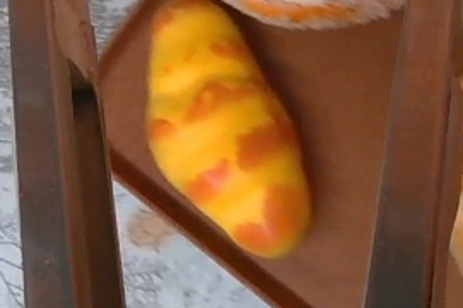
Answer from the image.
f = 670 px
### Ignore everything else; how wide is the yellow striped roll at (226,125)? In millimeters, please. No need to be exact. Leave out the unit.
60

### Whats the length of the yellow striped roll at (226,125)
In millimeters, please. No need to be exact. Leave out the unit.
119

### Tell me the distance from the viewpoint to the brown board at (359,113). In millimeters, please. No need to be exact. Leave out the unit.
306

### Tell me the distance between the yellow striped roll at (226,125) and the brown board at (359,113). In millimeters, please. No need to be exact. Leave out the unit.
67

